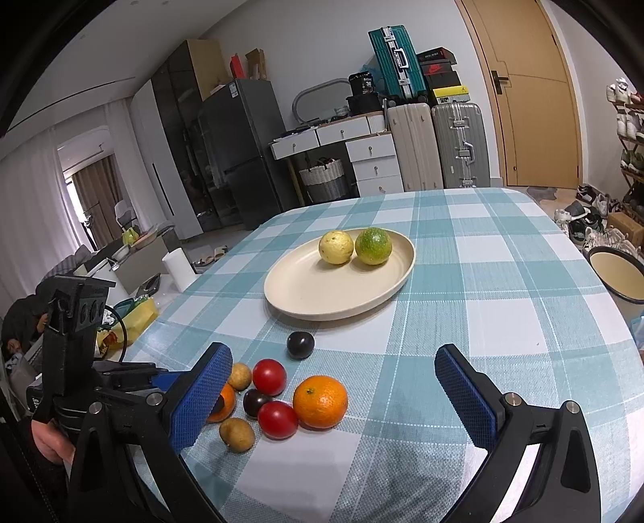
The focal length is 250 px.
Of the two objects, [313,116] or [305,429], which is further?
[313,116]

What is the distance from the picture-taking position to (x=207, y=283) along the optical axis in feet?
1.467

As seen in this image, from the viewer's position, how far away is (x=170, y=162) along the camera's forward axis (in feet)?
7.311

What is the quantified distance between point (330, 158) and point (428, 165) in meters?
0.813

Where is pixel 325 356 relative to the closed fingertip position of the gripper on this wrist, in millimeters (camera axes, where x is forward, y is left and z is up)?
(94, 9, -36)

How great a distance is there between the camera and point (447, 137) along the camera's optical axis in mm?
1302

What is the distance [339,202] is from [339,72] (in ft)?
6.052

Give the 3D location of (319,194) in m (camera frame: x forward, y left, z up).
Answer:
(1.877, 0.111, 0.666)

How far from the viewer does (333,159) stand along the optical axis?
1.771m

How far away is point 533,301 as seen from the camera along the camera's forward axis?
19.1cm

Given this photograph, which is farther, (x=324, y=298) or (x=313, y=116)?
(x=313, y=116)

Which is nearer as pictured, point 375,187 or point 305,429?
point 305,429

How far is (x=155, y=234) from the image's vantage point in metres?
1.088

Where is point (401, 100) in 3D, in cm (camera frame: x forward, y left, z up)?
(131.7, -46.1, 121.6)

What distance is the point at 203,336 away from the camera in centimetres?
29.9

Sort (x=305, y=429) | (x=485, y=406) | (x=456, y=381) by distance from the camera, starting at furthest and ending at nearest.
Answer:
(x=305, y=429)
(x=456, y=381)
(x=485, y=406)

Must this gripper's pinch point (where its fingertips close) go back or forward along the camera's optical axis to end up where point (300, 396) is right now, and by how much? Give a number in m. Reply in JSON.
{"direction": "forward", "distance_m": 0.026}

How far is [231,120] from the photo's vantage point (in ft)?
5.520

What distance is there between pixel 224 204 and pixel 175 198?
837 millimetres

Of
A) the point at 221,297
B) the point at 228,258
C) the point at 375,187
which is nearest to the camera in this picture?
the point at 221,297

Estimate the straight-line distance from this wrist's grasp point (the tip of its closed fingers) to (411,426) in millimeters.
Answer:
86

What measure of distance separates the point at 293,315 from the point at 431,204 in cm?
38.0

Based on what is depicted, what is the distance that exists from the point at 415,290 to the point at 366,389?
13.1 centimetres

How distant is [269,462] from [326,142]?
1865 mm

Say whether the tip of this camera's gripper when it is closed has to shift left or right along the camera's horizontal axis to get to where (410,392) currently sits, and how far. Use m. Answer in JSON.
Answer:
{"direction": "right", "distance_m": 0.057}

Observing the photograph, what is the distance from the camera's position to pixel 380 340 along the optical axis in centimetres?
22.2

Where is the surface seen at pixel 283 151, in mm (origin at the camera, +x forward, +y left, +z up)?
(1742, 394, 1009)
